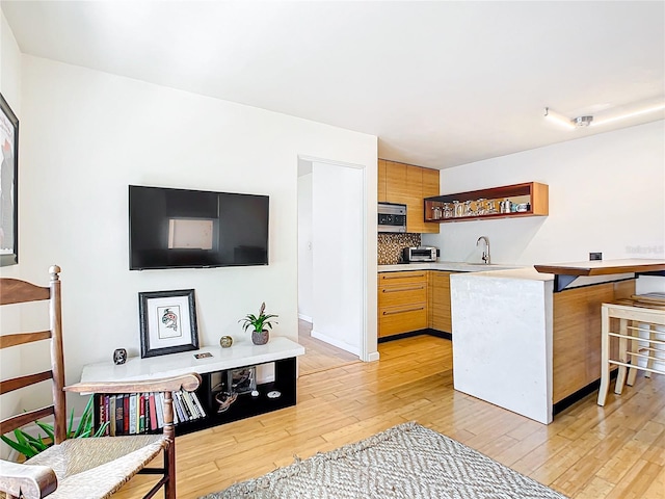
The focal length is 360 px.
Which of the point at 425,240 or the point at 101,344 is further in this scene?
the point at 425,240

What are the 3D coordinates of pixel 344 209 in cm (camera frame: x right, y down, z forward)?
(14, -46, 412)

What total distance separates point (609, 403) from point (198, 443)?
2.95 metres

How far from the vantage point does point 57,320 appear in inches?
61.3

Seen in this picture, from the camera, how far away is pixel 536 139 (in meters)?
3.96

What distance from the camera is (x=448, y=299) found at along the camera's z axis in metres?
4.59

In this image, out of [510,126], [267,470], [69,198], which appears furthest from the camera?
[510,126]

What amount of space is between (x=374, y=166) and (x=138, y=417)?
2.97 m

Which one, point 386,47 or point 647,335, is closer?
point 386,47

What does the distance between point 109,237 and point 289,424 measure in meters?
1.76

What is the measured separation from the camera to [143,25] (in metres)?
1.89

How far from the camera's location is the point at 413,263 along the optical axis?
5.00 metres

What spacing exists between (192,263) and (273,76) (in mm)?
1447

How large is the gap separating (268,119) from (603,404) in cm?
344

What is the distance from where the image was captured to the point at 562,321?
102 inches

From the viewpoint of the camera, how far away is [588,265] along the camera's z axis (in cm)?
259

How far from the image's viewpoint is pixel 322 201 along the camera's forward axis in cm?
457

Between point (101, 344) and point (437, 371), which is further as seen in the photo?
point (437, 371)

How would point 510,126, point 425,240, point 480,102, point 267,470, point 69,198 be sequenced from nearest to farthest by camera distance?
point 267,470 < point 69,198 < point 480,102 < point 510,126 < point 425,240

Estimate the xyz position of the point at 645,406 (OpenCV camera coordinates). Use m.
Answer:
(2.31, 1.16, 2.64)

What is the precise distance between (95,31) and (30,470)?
6.93 feet

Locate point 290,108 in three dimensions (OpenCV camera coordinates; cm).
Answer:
(-36, -119, 304)

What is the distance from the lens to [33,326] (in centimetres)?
220
